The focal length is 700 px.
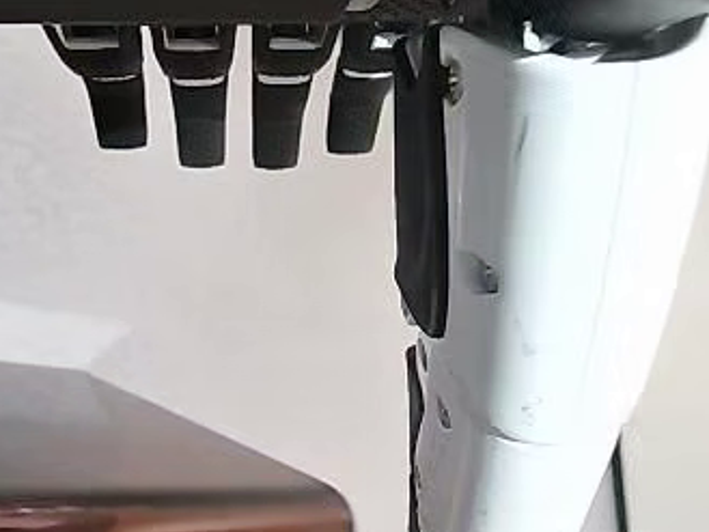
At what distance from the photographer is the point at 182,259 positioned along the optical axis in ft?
2.510

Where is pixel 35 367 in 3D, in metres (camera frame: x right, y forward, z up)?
(-0.285, 0.599, -0.091)

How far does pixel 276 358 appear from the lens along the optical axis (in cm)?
87.0

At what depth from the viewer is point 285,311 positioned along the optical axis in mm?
892

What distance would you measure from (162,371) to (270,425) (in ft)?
0.573

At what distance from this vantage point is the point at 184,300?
763 mm

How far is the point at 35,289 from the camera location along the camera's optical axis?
0.618 meters

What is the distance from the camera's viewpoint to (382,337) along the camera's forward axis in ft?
3.465

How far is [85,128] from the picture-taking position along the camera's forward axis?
675mm

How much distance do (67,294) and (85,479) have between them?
380 millimetres

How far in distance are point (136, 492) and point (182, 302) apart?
45.9cm

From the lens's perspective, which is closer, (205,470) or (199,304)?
(205,470)

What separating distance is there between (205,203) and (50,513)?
22.00 inches

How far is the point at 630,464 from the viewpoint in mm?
1639

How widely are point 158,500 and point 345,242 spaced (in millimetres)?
704

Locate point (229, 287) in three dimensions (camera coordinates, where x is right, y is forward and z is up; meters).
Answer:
(-0.150, 0.820, -0.026)

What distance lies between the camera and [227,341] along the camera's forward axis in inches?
31.89

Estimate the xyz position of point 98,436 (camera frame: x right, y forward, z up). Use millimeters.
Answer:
(-148, 393, -98)

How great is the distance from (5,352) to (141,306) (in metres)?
0.154
